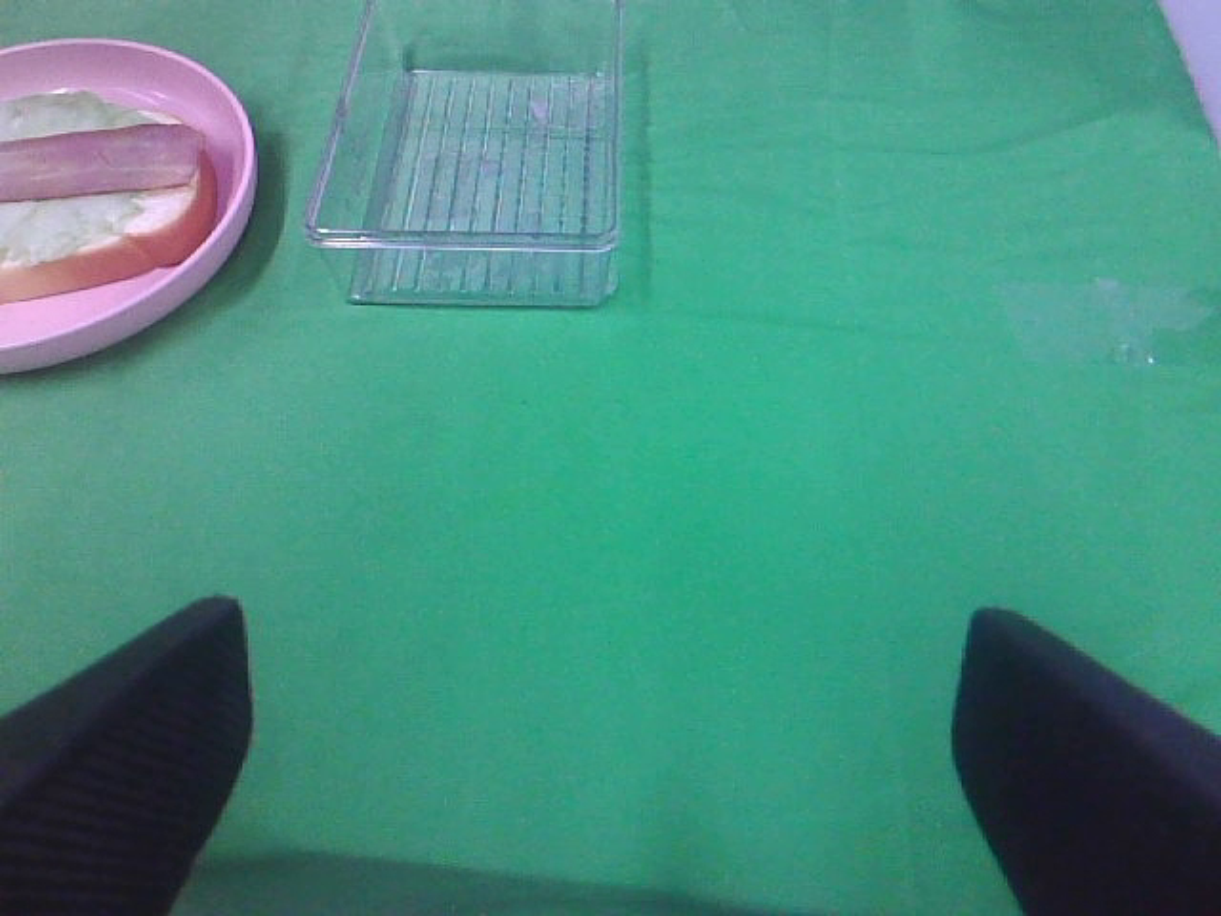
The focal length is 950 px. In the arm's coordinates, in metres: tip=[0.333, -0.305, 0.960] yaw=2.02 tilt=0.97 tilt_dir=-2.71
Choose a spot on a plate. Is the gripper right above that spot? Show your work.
Plate: at (52, 329)
Where the gripper would land: (578, 915)
Offset right in the picture ≈ -0.228 m
Offset up in the picture ≈ 0.229 m
Picture right, in the arm's axes = (cos(yaw), sin(yaw)) = (cos(2.02), sin(2.02)) = (-0.434, 0.901)
Picture up, in the arm's axes = (-sin(yaw), cos(yaw)) = (-0.901, -0.434)
Move = offset right * picture right + offset up * picture up = -0.228 * (-0.434, 0.901) + 0.229 * (-0.901, -0.434) = (-0.107, -0.305) m
Goal = tip + move = (0.333, -0.305) + (-0.107, -0.305) = (0.226, -0.610) m
Length of the move = sqrt((-0.107)^2 + (-0.305)^2) = 0.323 m
Lined up (within 0.02 m)? 0.323 >= 0.02, so no
